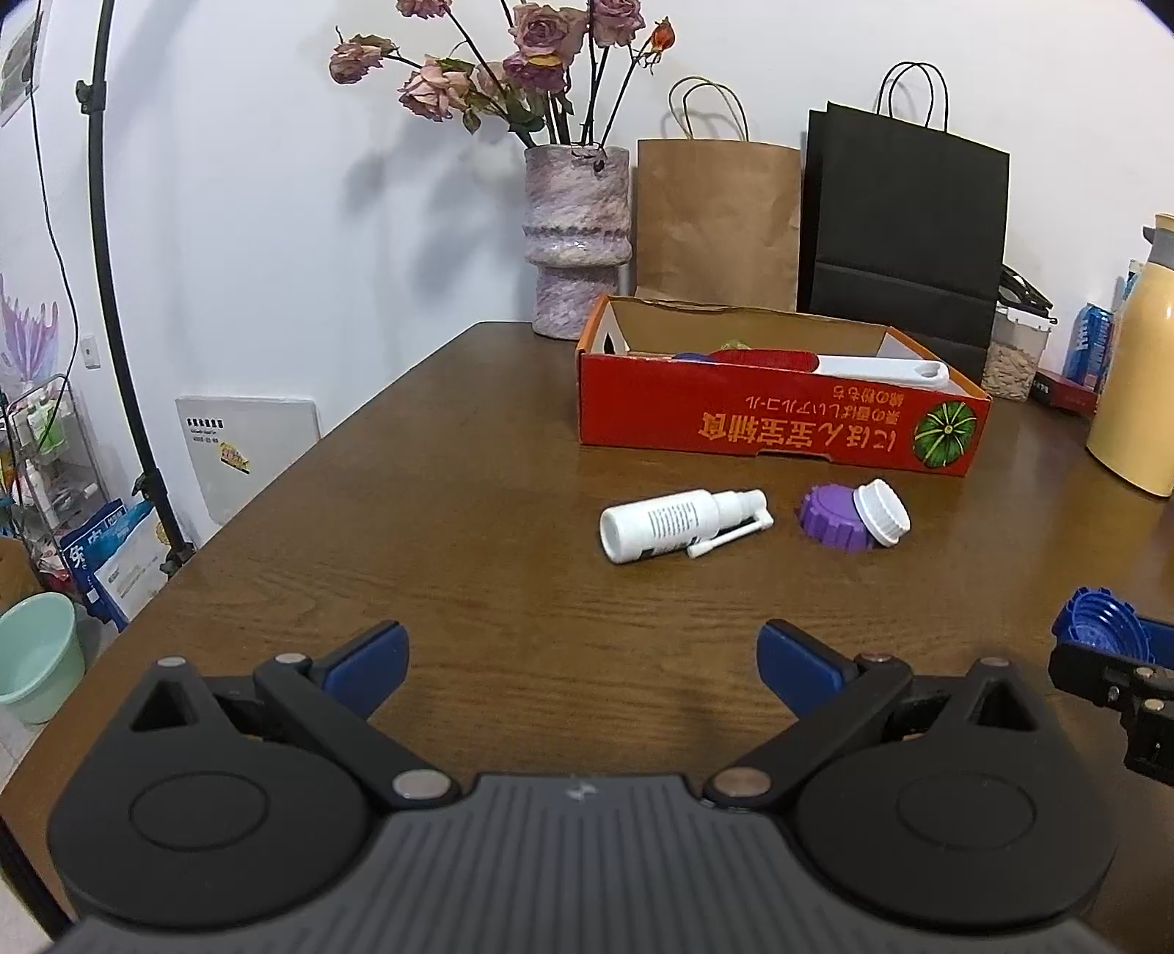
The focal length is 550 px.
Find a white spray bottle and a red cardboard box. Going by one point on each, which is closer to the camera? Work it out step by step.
White spray bottle: at (679, 525), depth ≈ 27.6 cm
Red cardboard box: at (778, 426), depth ≈ 37.3 cm
Depths: 27.6 < 37.3
Closer to the camera: white spray bottle
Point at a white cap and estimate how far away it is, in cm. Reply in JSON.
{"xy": [885, 512], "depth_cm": 27.9}
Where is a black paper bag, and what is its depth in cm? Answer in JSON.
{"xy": [907, 221], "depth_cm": 49.7}
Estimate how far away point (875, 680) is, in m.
0.085
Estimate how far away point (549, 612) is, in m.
0.252
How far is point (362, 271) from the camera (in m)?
0.763
